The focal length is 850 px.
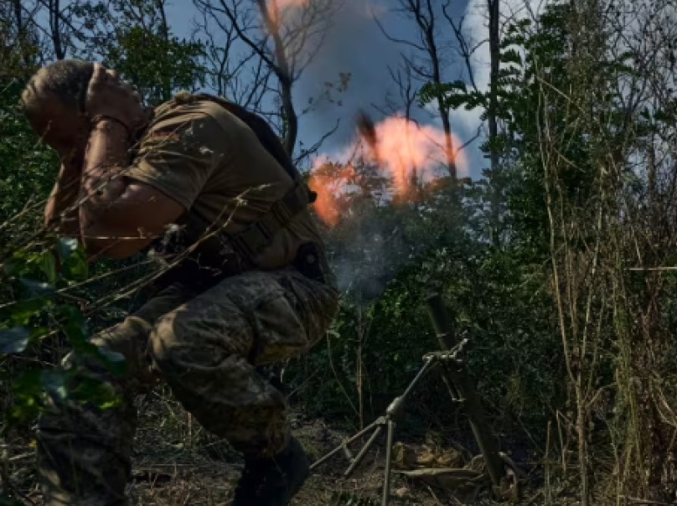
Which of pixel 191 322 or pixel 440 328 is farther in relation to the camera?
pixel 440 328

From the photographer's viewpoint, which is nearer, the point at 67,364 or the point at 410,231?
the point at 67,364

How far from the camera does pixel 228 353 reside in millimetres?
2423

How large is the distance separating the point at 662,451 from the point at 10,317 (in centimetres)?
233

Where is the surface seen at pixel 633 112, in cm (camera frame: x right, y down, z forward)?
(127, -61, 365)

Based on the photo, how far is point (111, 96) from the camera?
266cm

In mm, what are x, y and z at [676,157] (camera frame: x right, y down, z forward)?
(1364, -387, 3411)

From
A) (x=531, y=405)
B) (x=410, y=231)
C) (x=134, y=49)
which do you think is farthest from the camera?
(x=134, y=49)

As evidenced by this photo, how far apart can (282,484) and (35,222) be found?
1146 mm

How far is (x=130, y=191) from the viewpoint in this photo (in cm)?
238

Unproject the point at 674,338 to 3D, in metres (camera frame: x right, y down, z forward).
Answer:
(1.34, 0.34, 3.38)

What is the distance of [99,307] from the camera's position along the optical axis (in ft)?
8.40

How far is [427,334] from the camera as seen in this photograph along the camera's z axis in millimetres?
6054

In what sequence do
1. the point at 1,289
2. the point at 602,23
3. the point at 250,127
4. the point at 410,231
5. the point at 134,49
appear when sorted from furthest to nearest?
the point at 134,49 → the point at 410,231 → the point at 602,23 → the point at 250,127 → the point at 1,289

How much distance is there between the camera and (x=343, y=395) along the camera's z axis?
588 centimetres

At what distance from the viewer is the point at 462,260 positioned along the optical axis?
6.20 m

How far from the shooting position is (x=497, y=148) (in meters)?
6.05

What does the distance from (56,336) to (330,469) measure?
243 cm

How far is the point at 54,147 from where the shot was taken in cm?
287

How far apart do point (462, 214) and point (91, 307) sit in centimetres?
448

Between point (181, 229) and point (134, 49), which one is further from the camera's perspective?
point (134, 49)

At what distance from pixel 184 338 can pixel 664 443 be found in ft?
6.18

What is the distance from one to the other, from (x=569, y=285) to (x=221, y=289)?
5.20 ft
